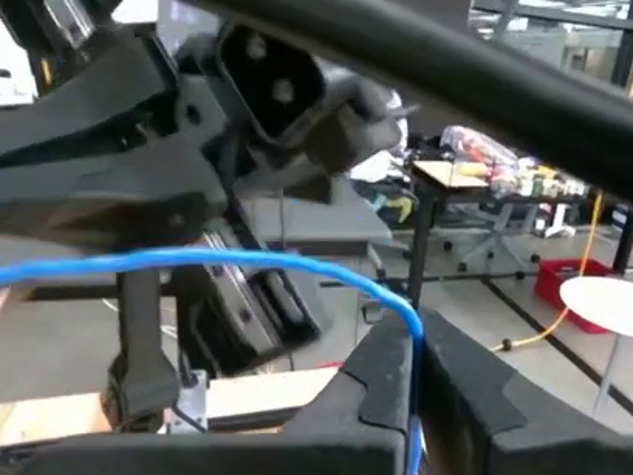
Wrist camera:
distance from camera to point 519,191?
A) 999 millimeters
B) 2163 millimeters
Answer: B
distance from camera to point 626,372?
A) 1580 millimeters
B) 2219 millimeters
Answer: B
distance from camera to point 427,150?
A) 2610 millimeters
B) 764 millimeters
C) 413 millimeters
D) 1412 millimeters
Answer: A
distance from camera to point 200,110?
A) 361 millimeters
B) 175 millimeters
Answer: B
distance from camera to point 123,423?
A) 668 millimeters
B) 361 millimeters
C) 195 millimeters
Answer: A
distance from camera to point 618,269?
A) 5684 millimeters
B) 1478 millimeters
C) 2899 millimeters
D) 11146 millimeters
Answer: C
